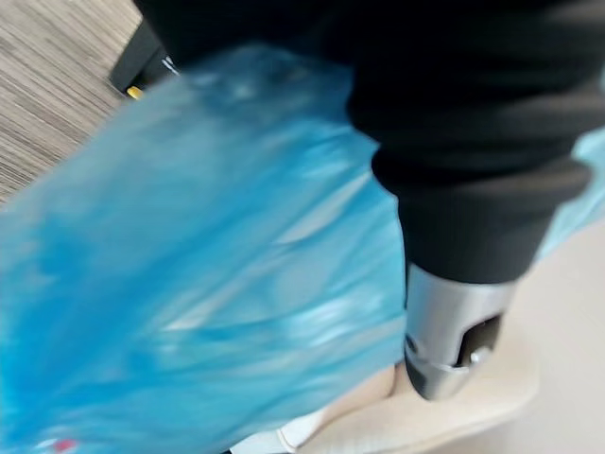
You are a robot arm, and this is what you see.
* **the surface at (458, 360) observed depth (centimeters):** 8.9
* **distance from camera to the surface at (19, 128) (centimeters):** 70.7
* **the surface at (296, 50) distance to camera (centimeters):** 6.5
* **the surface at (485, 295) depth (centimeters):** 6.6
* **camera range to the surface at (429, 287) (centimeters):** 7.1
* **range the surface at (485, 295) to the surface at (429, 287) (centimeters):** 1.2
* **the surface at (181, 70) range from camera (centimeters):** 7.0
